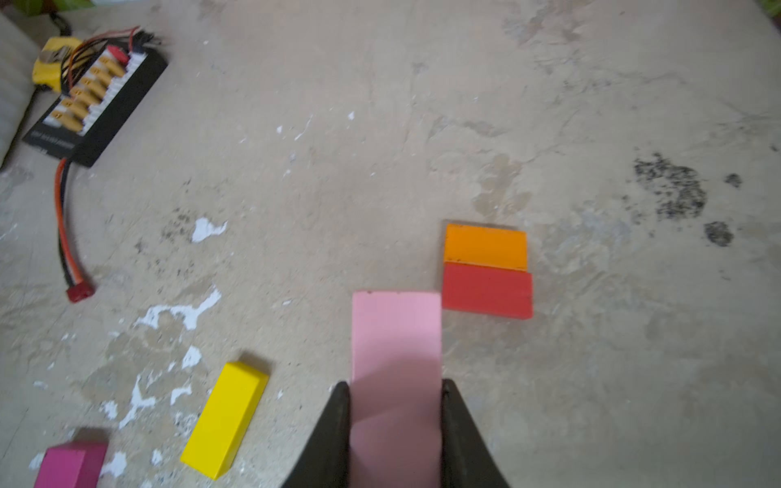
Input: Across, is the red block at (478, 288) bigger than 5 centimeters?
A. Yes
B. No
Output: B. No
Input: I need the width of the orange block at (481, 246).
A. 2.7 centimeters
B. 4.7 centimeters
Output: A. 2.7 centimeters
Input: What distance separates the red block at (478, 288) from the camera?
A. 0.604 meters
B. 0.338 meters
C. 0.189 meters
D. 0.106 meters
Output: C. 0.189 meters
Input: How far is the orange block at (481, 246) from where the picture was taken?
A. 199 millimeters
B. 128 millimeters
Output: A. 199 millimeters
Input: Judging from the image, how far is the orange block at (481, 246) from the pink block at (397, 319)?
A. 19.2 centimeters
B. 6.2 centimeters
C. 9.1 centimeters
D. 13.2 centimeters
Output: D. 13.2 centimeters
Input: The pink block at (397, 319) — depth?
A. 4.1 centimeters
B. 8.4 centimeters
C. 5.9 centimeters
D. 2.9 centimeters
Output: B. 8.4 centimeters
